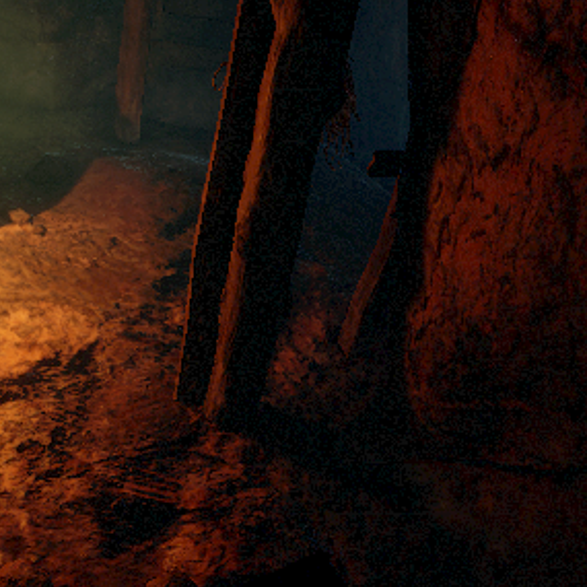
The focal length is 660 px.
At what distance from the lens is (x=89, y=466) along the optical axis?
388 centimetres

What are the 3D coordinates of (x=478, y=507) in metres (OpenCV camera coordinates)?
(1.13, 1.31, 3.75)

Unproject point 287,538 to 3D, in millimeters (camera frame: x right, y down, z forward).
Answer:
(-34, 1408, 3610)

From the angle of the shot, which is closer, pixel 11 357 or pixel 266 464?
pixel 266 464

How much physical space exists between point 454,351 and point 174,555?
5.80ft

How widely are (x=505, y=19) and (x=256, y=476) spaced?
111 inches

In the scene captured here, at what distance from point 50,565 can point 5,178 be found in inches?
172

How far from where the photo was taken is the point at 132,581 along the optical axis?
3129 millimetres

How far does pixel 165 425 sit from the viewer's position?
4.21m

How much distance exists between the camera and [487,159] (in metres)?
2.85

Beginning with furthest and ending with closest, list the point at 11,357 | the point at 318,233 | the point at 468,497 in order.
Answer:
the point at 318,233 > the point at 11,357 > the point at 468,497

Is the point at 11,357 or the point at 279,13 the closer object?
the point at 279,13

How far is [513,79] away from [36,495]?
313 centimetres

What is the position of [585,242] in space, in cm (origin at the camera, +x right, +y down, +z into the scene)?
(115, -19, 253)

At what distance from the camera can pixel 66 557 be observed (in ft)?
10.6

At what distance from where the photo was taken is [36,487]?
12.1 ft

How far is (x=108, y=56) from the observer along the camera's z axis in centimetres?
858

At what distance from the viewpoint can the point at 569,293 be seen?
2635mm

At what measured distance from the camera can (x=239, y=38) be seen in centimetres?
336

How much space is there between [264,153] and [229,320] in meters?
1.00

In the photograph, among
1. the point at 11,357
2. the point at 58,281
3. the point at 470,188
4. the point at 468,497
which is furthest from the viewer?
the point at 58,281

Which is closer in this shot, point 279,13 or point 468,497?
point 279,13

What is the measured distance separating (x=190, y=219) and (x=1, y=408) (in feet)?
10.3
